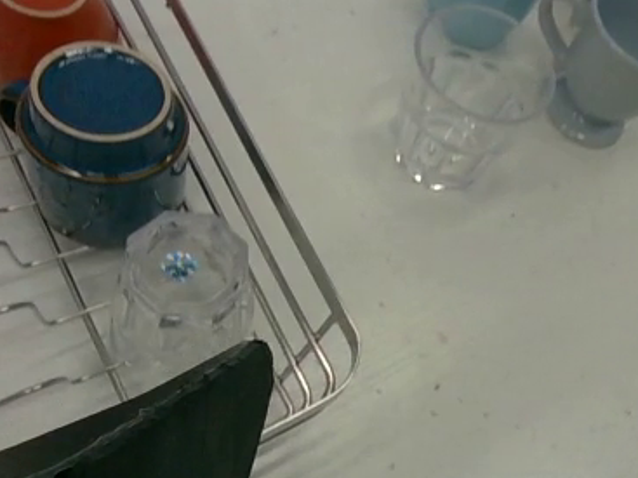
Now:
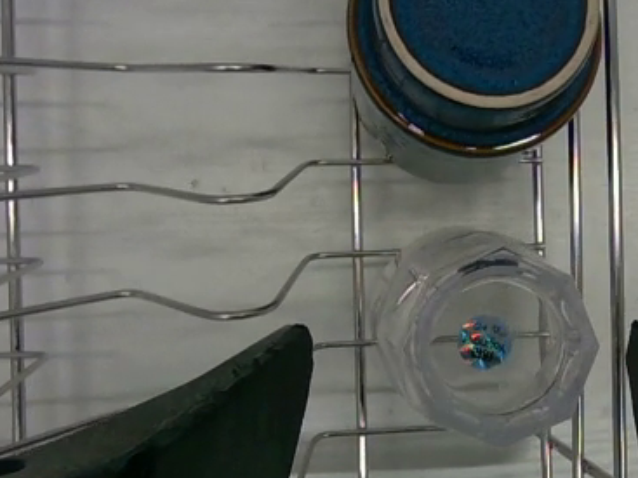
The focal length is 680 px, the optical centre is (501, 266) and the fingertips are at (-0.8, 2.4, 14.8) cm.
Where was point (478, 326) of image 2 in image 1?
[169, 257]
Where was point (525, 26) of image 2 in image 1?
[130, 98]
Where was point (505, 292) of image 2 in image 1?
[177, 231]
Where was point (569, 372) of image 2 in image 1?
[237, 268]
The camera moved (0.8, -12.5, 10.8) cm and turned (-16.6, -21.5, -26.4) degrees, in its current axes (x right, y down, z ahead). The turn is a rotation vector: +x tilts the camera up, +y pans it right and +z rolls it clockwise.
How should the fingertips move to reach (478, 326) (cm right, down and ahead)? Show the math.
Same point in image 1: (169, 257)
Lens distortion: small
Without the rotation = (169, 257) rotated by (16.6, 21.5, 26.4) degrees = (509, -20)
Parallax in y = -20 - 326 = -346 px
Pixels from centre = -20 - 266 = -286 px
Depth = (focal length × move down - pixels from centre × move ahead) / parallax = (680 × (-12.5) - (-286) × 10.8) / (-346) = (-8500 - (-3088.8)) / (-346) = -5411.2 / (-346) = 15.6 cm
Right of the camera = (x - centre x) × depth / focal length = (478 - 501) × 15.6 / 680 = -0.5 cm
Down from the camera = (y - centre y) × depth / focal length = (326 - 266) × 15.6 / 680 = 1.4 cm
Offset = (right, down, depth) - fingertips = (-0.5, 1.4, 15.6) - (-0.8, 2.4, 14.8) = (0.3, -1.0, 0.8) cm
Between the fingers? maybe
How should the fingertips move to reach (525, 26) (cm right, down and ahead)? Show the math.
Same point in image 1: (130, 98)
Lens distortion: small
Without the rotation = (130, 98) rotated by (16.6, 21.5, 26.4) degrees = (538, -201)
Parallax in y = -201 - 26 = -227 px
Pixels from centre = -201 - 266 = -467 px
Depth = (focal length × move down - pixels from centre × move ahead) / parallax = (680 × (-12.5) - (-467) × 10.8) / (-227) = (-8500 - (-5043.6)) / (-227) = -3456.4 / (-227) = 15.2 cm
Right of the camera = (x - centre x) × depth / focal length = (525 - 501) × 15.2 / 680 = 0.5 cm
Down from the camera = (y - centre y) × depth / focal length = (26 - 266) × 15.2 / 680 = -5.4 cm
Offset = (right, down, depth) - fingertips = (0.5, -5.4, 15.2) - (-0.8, 2.4, 14.8) = (1.3, -7.8, 0.4) cm
Between the fingers? no
